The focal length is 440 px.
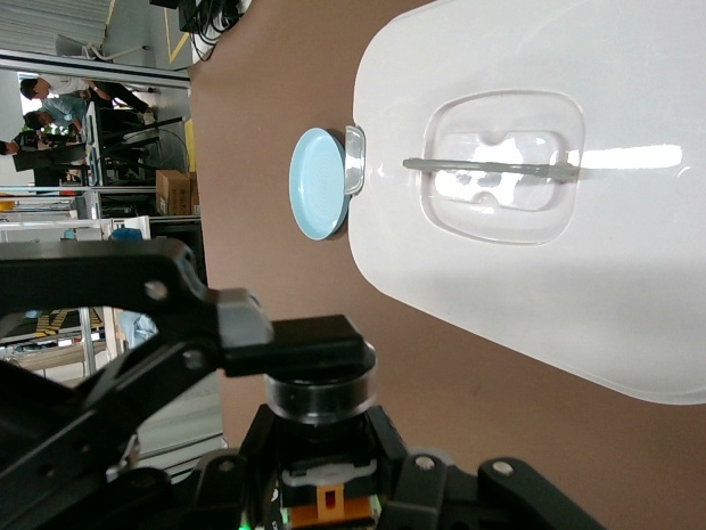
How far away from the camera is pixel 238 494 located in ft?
0.339

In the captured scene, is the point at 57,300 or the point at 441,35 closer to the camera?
the point at 57,300

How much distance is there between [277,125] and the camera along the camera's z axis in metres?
0.889

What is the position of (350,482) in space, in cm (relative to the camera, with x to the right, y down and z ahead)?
(-0.1, 6.1, 12.4)

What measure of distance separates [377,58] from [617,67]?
7.98 inches

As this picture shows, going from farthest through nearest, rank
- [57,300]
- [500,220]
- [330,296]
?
[330,296] > [500,220] > [57,300]

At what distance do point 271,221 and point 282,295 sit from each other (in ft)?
0.531

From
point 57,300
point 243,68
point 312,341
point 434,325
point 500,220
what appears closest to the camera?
point 57,300

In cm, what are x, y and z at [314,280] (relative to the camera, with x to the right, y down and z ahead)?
(-7.1, 3.0, 82.7)

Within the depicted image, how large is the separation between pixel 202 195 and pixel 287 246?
1.912ft

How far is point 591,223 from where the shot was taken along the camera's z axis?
249 millimetres

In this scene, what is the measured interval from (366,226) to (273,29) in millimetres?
638

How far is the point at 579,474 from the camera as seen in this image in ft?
1.410

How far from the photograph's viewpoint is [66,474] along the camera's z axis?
101 millimetres

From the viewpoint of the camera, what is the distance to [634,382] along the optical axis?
0.239m

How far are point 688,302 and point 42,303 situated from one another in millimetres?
261

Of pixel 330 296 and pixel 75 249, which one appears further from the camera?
pixel 330 296

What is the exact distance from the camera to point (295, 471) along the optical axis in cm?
12.1

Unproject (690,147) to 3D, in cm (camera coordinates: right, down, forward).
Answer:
(16.0, -5.6, 20.7)

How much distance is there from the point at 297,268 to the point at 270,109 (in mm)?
333

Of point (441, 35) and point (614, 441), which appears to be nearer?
point (441, 35)

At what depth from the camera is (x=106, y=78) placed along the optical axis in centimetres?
130.7

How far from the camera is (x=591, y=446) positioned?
16.42 inches
